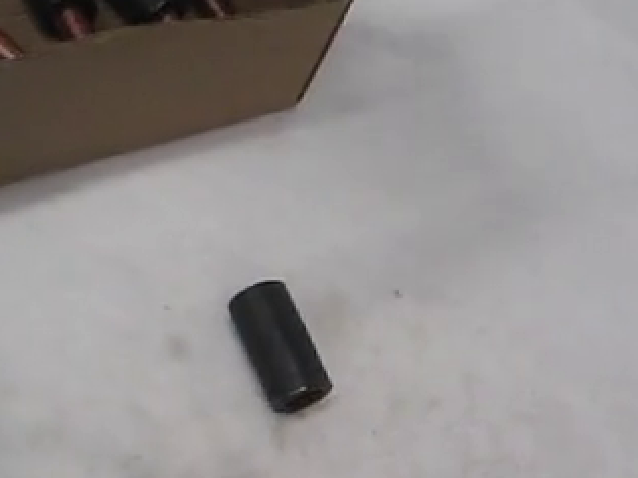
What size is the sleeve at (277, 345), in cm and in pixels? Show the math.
Actual size ≈ 3.8 cm
Edge pixels: (250, 285), (307, 408)
Size in pixels = √((307 - 250)² + (408 - 285)²) = 136 px
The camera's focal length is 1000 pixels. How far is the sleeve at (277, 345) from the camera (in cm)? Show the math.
Depth = focal length · actual size / size in pixels = 1000 · 3.8 / 136 = 27.9 cm
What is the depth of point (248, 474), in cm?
26.5
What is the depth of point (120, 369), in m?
0.265
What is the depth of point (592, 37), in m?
0.440
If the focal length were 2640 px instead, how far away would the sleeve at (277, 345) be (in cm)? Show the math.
Depth = focal length · actual size / size in pixels = 2640 · 3.8 / 136 = 73.8 cm
